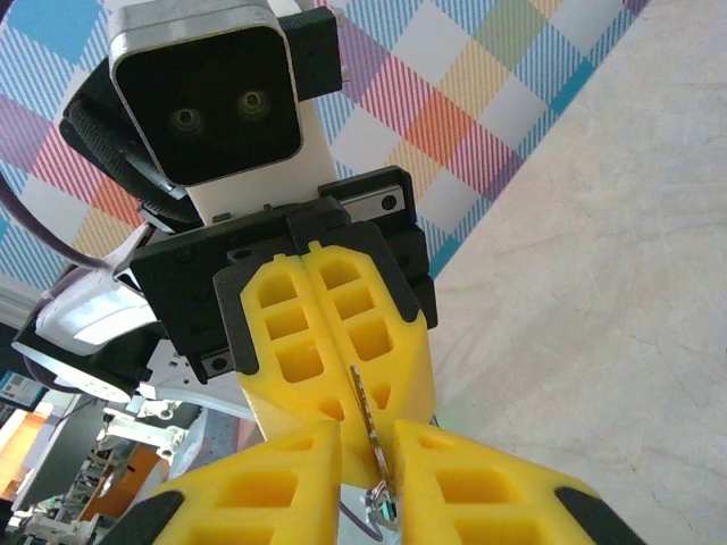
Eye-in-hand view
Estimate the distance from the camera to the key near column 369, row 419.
about 98 mm
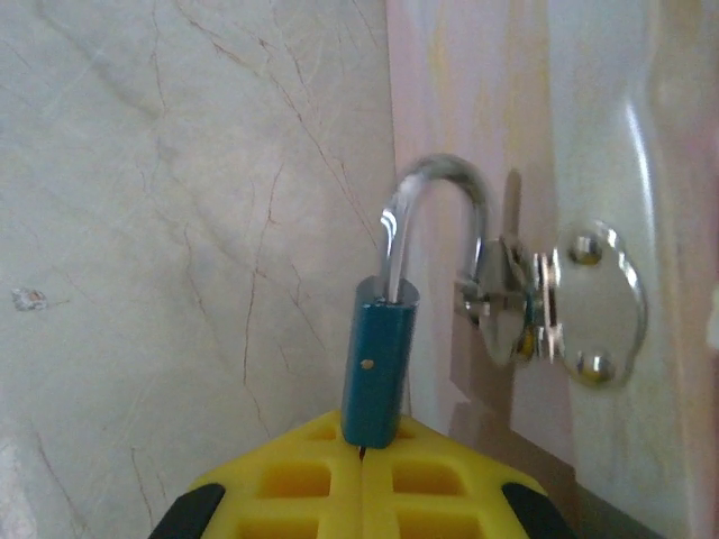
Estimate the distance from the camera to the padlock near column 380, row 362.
about 70 mm
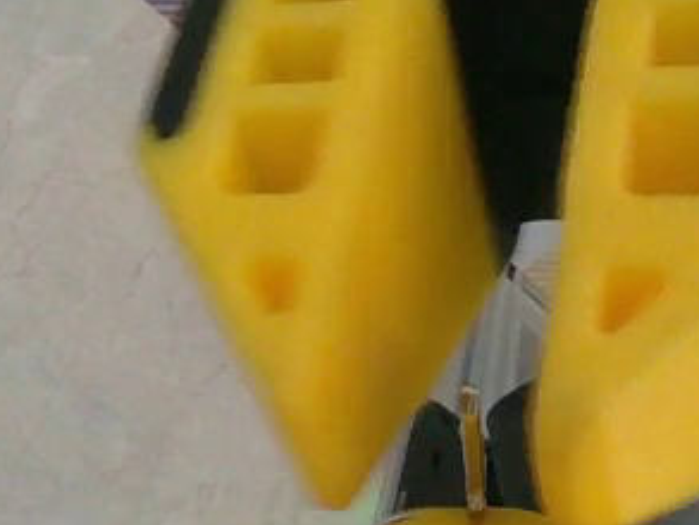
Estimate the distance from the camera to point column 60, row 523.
about 410 mm
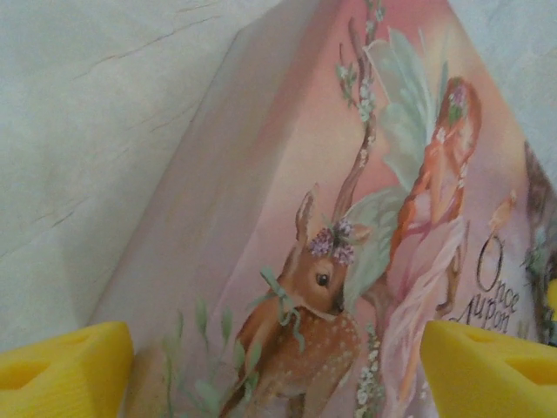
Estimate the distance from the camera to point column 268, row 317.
about 86 mm
